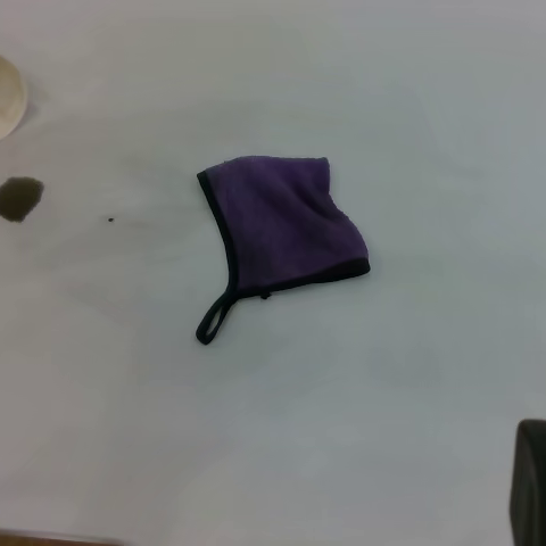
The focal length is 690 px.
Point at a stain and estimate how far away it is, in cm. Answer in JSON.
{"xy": [15, 199], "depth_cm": 57.3}
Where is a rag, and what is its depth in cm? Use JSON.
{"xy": [280, 222], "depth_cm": 55.9}
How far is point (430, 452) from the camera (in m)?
0.474
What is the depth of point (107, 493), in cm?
45.6
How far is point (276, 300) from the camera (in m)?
0.531
